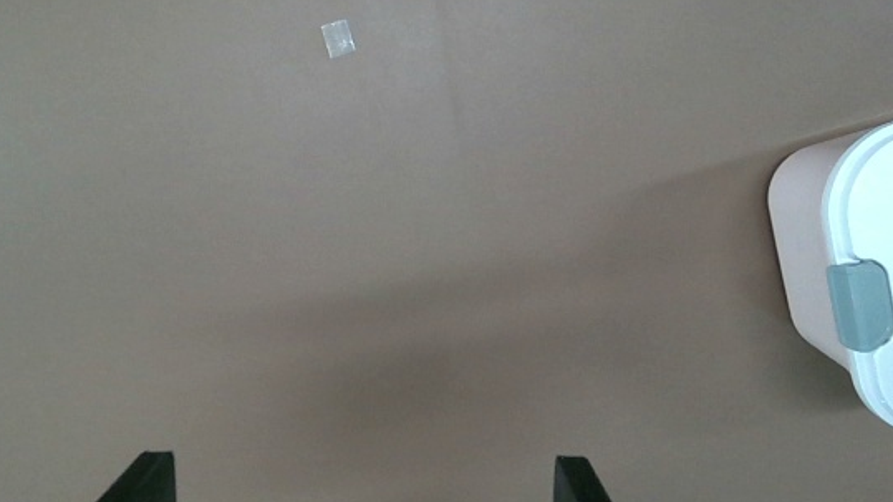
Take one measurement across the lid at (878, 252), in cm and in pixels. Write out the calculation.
True span ≈ 20.6 cm
Opposite edges: (878, 130), (878, 413)
Apparent span = 413 - 130 = 283 px
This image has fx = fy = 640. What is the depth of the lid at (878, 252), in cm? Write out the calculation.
Depth = focal length * true span / apparent span = 640 * 20.6 / 283 = 46.6 cm
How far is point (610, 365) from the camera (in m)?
0.604
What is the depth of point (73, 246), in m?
0.592
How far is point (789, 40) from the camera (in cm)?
55.9
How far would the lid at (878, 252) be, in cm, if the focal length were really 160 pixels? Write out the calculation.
Depth = focal length * true span / apparent span = 160 * 20.6 / 283 = 11.6 cm
